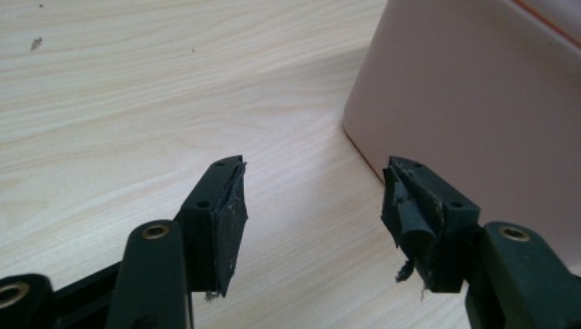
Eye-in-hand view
between point x=430, y=39 and point x=362, y=48 which is further from camera point x=362, y=48
between point x=97, y=287 and point x=324, y=108 which is further from camera point x=324, y=108
between point x=122, y=100 and point x=221, y=252 which is further from camera point x=122, y=100
distance camera point x=402, y=221
Measure in inches. Just the number. 3.2
Between point x=362, y=48 and point x=324, y=108, how far is it, in inches? Just the number. 3.7
